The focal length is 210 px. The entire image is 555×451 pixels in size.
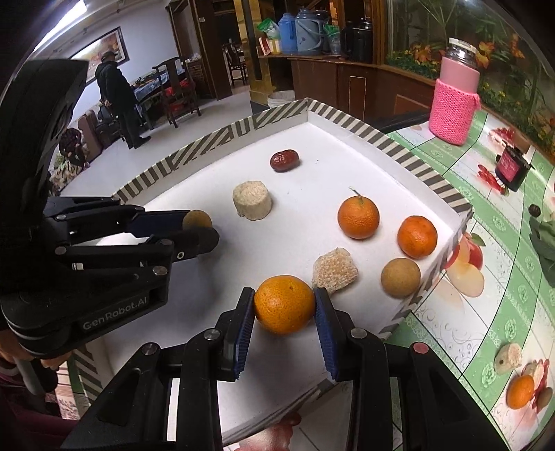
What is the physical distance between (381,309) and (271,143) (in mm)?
199

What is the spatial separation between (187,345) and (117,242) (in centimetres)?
16.6

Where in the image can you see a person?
(116, 97)

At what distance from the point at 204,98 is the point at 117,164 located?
1941 mm

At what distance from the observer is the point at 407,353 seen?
2.55 inches

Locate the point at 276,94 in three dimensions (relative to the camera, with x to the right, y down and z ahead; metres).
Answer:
(-0.056, -1.253, 1.550)

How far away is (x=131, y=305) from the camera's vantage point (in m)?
0.065

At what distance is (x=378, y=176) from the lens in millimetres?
188

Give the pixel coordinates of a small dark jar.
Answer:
(512, 167)

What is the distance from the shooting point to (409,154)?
0.519ft

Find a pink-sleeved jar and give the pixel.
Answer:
[454, 101]

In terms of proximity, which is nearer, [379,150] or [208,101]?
[379,150]

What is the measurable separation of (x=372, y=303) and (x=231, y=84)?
177.39 inches

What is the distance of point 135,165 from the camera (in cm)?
187.6

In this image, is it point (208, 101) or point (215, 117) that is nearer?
point (215, 117)

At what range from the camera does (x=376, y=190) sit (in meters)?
0.179

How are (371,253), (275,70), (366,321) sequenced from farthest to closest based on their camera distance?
(275,70), (371,253), (366,321)

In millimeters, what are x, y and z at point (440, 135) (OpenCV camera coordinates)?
(257, -169, 250)

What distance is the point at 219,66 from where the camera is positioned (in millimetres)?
2482

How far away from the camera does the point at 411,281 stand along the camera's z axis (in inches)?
4.41

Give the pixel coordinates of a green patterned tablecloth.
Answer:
(493, 278)
